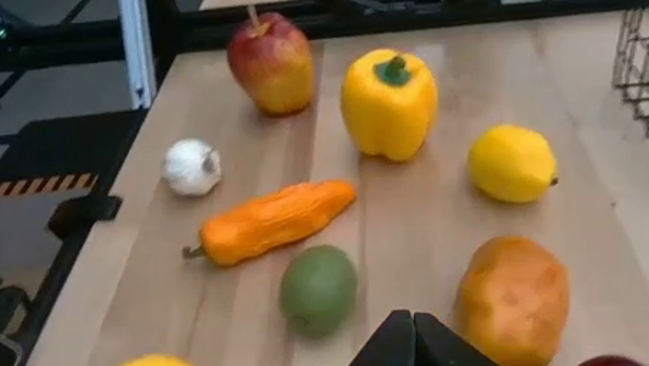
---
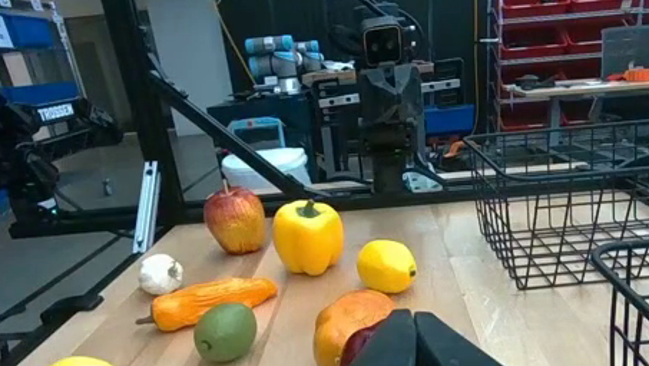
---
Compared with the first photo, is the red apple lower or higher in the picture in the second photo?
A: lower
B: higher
A: lower
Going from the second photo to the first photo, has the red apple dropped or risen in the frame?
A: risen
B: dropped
A: risen
